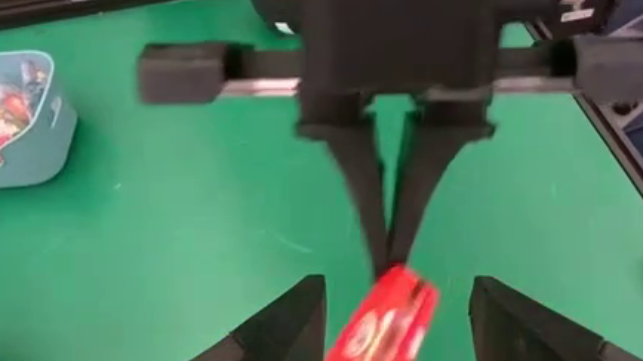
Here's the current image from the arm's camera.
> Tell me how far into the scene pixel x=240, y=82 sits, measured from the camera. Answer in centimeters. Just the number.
18.5
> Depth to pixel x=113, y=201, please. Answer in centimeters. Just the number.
38.5
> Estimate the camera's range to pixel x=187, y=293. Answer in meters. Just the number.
0.333
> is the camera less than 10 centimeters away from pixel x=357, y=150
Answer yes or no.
No
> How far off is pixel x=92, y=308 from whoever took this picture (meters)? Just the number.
0.332
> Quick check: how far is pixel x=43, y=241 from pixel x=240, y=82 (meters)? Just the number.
0.269
